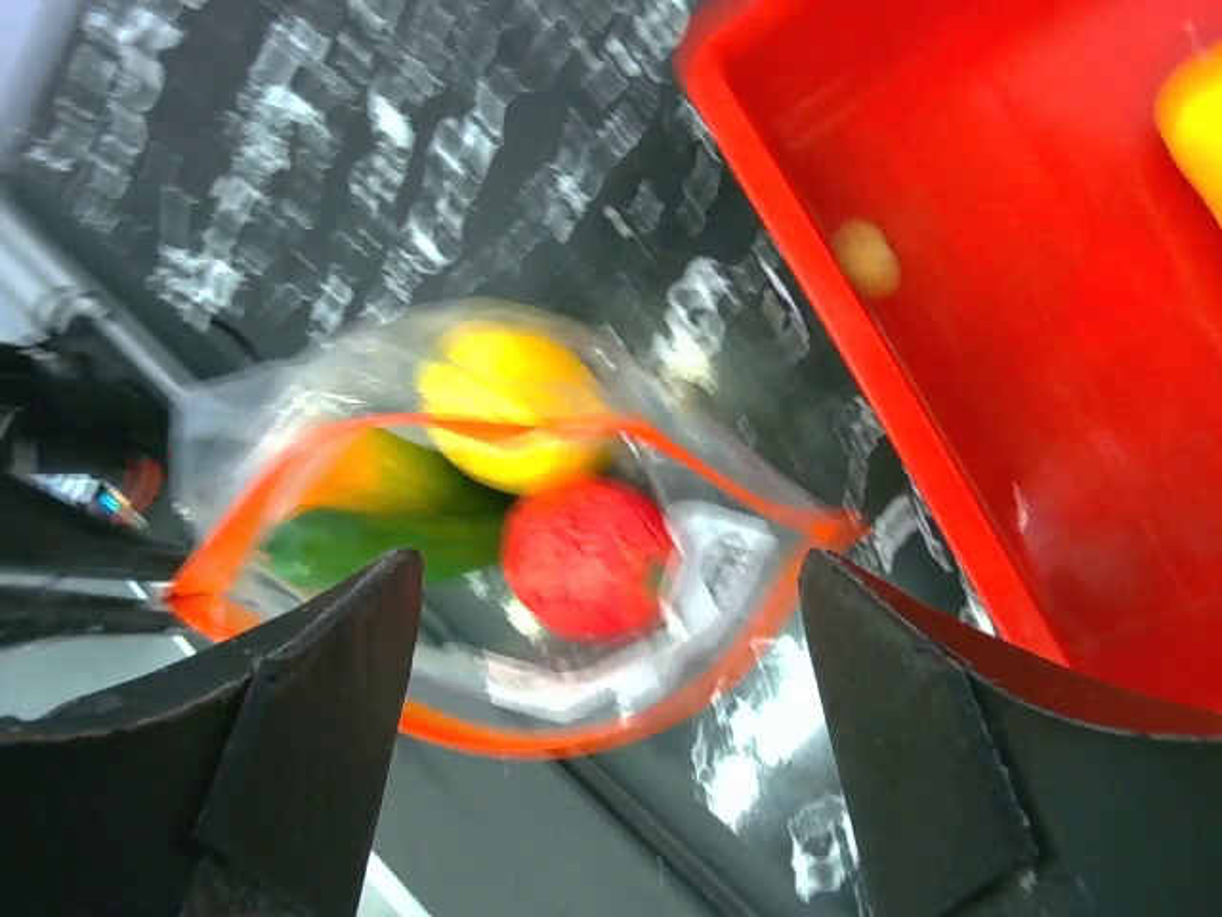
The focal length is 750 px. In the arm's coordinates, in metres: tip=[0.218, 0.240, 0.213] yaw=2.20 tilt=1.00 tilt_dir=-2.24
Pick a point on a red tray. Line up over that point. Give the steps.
Red tray: pixel (1037, 367)
Where the gripper would land: (752, 545)
Gap right in the image ≈ 0.102 m
Gap up in the image ≈ 0.069 m
Image right, in the arm's axes = (cos(yaw), sin(yaw)) = (cos(2.20), sin(2.20)) = (-0.589, 0.808)
Image up, in the arm's axes = (-sin(yaw), cos(yaw)) = (-0.808, -0.589)
Move = gap right × image right + gap up × image up = 0.102 × (-0.589, 0.808) + 0.069 × (-0.808, -0.589) = (-0.116, 0.042) m
New position = tip + move = (0.218, 0.240) + (-0.116, 0.042) = (0.102, 0.282) m
Length of the move = √((-0.116)² + 0.042²) = 0.123 m
Lined up to begin with (within 0.02 m)? 0.123 ≥ 0.02, so no
